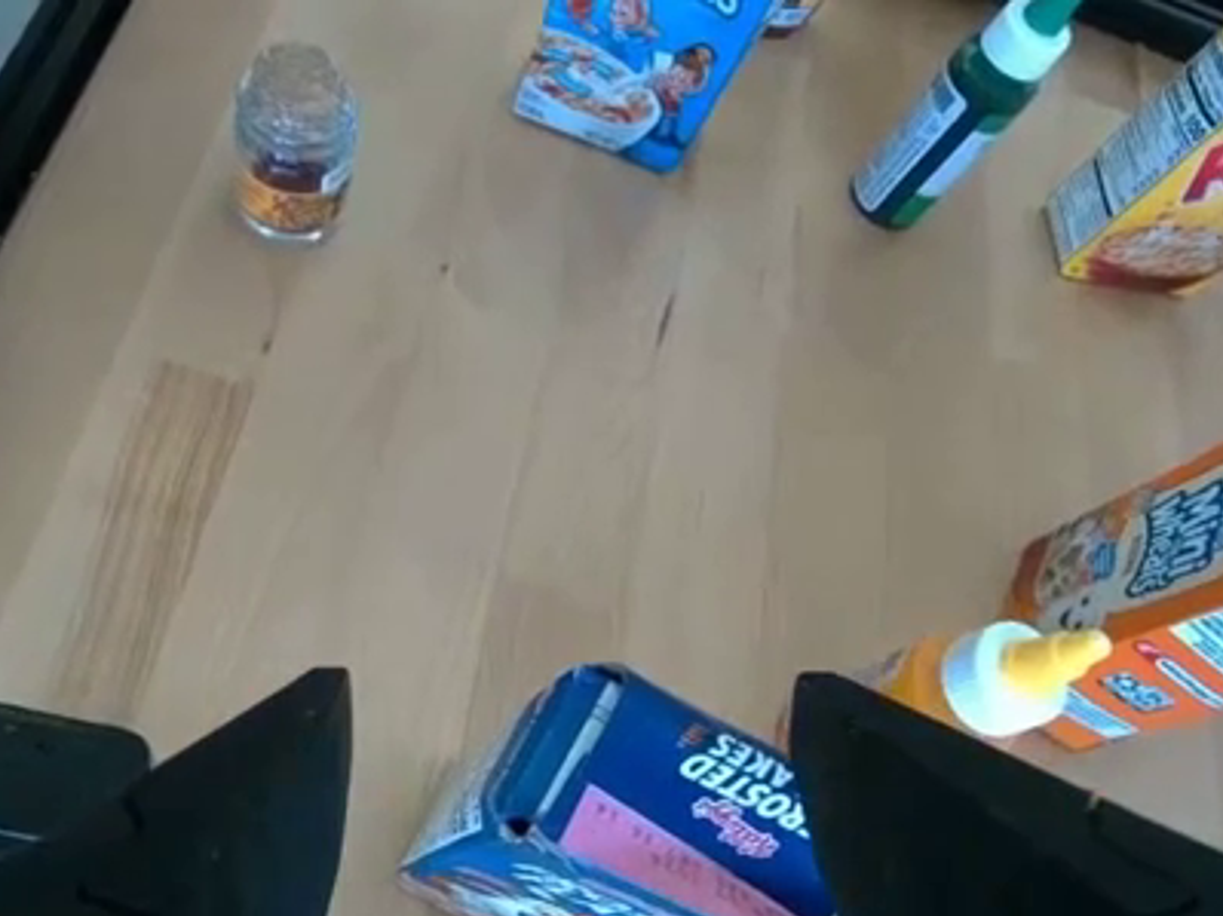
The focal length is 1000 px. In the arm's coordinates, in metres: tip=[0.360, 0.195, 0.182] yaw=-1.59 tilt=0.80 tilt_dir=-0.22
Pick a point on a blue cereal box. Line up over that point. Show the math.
Blue cereal box: at (663, 828)
Going straight down, the gripper lands at: (384, 886)
Error right in the picture: about 0.039 m
Error up in the picture: about 0.000 m
Picture right, in the arm's axes = (cos(yaw), sin(yaw)) = (cos(-1.59), sin(-1.59)) = (-0.019, -1.000)
Picture up, in the arm's axes = (-sin(yaw), cos(yaw)) = (1.000, -0.019)
Move = error right * picture right + error up * picture up = 0.039 * (-0.019, -1.000) + 0.000 * (1.000, -0.019) = (-0.001, -0.039) m
New position = tip + move = (0.360, 0.195) + (-0.001, -0.039) = (0.359, 0.156) m
Distance to move = sqrt((-0.001)^2 + (-0.039)^2) = 0.039 m
Lined up already (within 0.02 m)? 0.039 >= 0.02, so no
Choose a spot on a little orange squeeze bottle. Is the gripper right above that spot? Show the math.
Little orange squeeze bottle: at (1019, 666)
Going straight down, the gripper lands at: (384, 886)
Error right in the picture: about 0.143 m
Error up in the picture: about 0.045 m
Picture right, in the arm's axes = (cos(yaw), sin(yaw)) = (cos(-1.59), sin(-1.59)) = (-0.019, -1.000)
Picture up, in the arm's axes = (-sin(yaw), cos(yaw)) = (1.000, -0.019)
Move = error right * picture right + error up * picture up = 0.143 * (-0.019, -1.000) + 0.045 * (1.000, -0.019) = (0.042, -0.144) m
New position = tip + move = (0.360, 0.195) + (0.042, -0.144) = (0.402, 0.051) m
Distance to move = sqrt(0.042^2 + (-0.144)^2) = 0.150 m
Lined up (within 0.02 m)? 0.150 >= 0.02, so no
